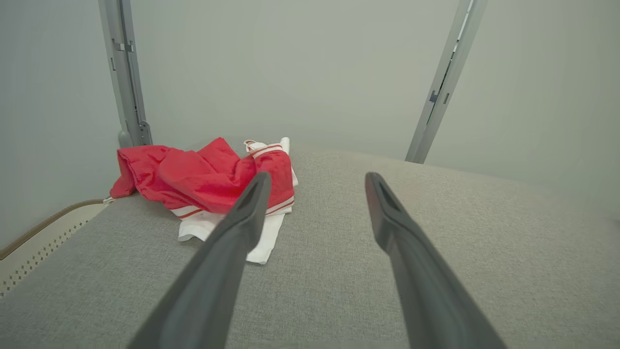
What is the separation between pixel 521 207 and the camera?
1.349 feet

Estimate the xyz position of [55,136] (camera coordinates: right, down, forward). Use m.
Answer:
(-0.573, -0.068, 0.506)

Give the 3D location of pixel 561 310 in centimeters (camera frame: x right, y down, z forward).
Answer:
(27.9, 15.9, 23.9)

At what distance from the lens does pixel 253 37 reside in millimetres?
714

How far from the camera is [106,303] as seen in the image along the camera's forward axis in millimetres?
198

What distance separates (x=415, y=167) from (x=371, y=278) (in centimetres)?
33.4

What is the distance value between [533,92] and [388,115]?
1.522 ft

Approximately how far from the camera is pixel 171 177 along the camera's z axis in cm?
27.7

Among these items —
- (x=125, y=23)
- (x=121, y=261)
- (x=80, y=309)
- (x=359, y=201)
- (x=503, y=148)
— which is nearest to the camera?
(x=80, y=309)

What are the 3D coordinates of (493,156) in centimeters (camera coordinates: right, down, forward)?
(66.4, -3.7, 83.1)

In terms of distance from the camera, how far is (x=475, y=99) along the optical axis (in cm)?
75.4

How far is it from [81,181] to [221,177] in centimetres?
57.3

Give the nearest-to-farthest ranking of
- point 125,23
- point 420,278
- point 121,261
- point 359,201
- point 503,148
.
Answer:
point 420,278, point 121,261, point 359,201, point 125,23, point 503,148

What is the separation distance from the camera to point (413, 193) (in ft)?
1.318

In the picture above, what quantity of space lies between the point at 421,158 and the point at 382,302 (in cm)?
73.3

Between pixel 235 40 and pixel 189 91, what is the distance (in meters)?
0.236

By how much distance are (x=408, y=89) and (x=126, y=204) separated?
77.9cm

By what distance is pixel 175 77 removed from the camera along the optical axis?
30.63 inches

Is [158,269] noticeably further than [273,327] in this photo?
Yes

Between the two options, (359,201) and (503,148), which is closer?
(359,201)

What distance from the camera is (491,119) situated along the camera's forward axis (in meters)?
0.777

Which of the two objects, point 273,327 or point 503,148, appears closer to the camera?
point 273,327

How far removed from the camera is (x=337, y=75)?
2.454ft
